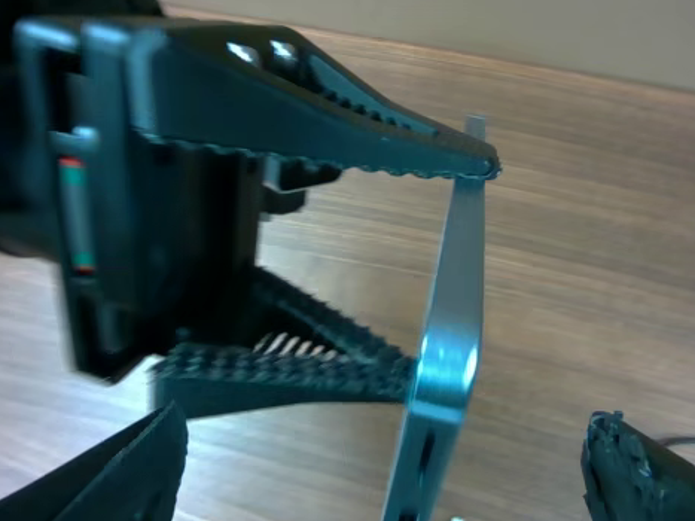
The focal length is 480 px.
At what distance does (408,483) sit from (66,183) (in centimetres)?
10.5

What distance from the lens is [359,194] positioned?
1.606 feet

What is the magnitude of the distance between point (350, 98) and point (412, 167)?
0.035 m

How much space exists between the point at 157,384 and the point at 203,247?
0.145ft

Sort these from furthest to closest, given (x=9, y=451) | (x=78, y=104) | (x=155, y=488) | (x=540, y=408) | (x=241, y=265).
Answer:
(x=9, y=451), (x=540, y=408), (x=241, y=265), (x=78, y=104), (x=155, y=488)

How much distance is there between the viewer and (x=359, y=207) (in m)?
0.483

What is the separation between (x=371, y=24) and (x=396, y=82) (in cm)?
7.9

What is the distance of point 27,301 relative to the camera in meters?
0.481

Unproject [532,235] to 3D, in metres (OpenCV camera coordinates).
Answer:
(0.178, -0.024, 0.452)

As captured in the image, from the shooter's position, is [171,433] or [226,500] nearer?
[171,433]

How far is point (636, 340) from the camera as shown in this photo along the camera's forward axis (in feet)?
1.327

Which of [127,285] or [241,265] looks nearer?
[127,285]

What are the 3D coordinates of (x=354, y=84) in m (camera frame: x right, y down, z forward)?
(0.002, -0.049, 0.134)

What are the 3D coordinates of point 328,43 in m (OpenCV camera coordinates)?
(-0.022, -0.257, 0.573)

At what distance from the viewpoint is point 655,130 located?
1.586 ft

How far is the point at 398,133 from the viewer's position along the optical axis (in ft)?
0.366

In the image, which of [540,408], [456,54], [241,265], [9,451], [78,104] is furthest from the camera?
[456,54]

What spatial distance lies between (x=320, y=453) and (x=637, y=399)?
268 mm

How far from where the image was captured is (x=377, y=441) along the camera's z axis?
397 mm

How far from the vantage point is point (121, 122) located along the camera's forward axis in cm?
10.8

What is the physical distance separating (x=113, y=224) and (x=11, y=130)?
46mm

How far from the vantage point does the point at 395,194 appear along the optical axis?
48.5 centimetres

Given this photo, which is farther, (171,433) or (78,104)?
(78,104)
